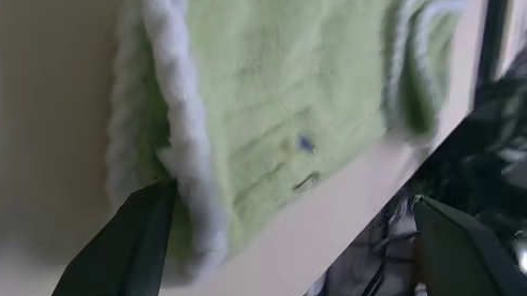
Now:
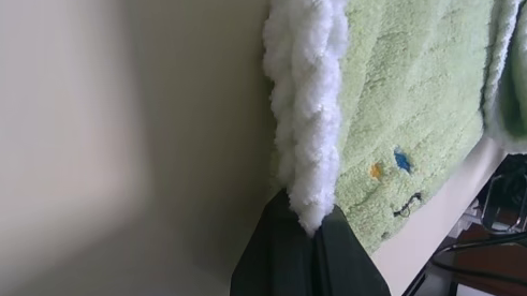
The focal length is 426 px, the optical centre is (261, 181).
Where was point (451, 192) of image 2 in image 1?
[367, 184]
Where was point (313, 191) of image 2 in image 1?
[188, 157]
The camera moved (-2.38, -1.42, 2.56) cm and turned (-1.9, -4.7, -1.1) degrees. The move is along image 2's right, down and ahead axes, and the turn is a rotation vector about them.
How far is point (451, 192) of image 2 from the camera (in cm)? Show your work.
Match in image 1: (367, 184)
Lens distortion: small
With the camera's turn undone = (367, 184) rotated by (1.9, 4.7, 1.1) degrees = (405, 172)
Parallax in x = 405 - 451 = -46 px
Pixels from centre = 405 - 261 = 144 px
Depth = (focal length × move right - pixels from centre × move ahead) / parallax = (426 × (-2.38) - 144 × 2.56) / (-46) = (-1013.88 - 368.64) / (-46) = -1382.52 / (-46) = 30.1 cm
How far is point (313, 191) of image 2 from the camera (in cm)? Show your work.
Match in image 1: (188, 157)
Lens distortion: small
With the camera's turn undone = (188, 157) rotated by (1.9, 4.7, 1.1) degrees = (224, 142)
Parallax in x = 224 - 313 = -89 px
Pixels from centre = 224 - 261 = -37 px
Depth = (focal length × move right - pixels from centre × move ahead) / parallax = (426 × (-2.38) - (-37) × 2.56) / (-89) = (-1013.88 - (-94.72)) / (-89) = -919.16 / (-89) = 10.3 cm
